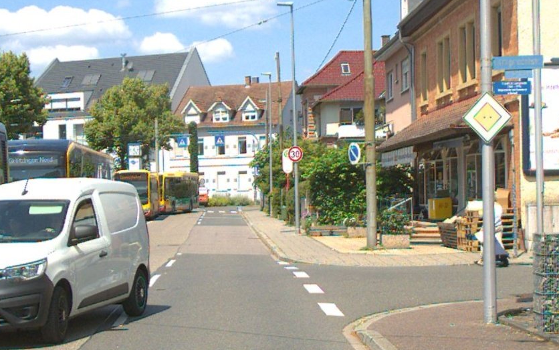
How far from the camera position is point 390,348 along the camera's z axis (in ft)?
35.1

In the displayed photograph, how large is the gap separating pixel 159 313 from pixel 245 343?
10.3 feet

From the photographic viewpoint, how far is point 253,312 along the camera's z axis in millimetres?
15046

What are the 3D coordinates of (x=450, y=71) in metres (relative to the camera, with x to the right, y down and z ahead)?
(5.63, -3.23, 35.85)

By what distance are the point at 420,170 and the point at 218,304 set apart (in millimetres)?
25127

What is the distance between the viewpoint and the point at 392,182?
41.6 meters

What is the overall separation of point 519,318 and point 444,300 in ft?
14.8

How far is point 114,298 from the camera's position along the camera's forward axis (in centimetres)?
1350

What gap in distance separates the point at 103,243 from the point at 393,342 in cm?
402

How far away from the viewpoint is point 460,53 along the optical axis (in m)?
34.4

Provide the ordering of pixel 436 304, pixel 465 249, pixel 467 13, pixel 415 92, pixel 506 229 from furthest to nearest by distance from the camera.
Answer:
pixel 415 92 → pixel 467 13 → pixel 465 249 → pixel 506 229 → pixel 436 304

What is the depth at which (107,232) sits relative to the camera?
13475mm

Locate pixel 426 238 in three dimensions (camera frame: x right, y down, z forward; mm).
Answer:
(4395, 1820, 32442)

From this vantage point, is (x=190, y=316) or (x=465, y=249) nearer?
(x=190, y=316)

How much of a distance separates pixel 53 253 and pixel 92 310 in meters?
3.13

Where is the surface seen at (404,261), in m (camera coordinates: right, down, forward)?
(3.02, 2.01, 26.15)

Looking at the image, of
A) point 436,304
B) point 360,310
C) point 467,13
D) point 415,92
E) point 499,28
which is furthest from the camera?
point 415,92

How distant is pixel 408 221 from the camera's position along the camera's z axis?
36282 millimetres

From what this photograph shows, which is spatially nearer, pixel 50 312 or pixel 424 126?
pixel 50 312

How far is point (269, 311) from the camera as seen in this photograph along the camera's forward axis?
605 inches

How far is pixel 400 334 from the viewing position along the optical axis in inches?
461

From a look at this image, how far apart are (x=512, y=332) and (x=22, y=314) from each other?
5.28 meters

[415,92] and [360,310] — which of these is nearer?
[360,310]
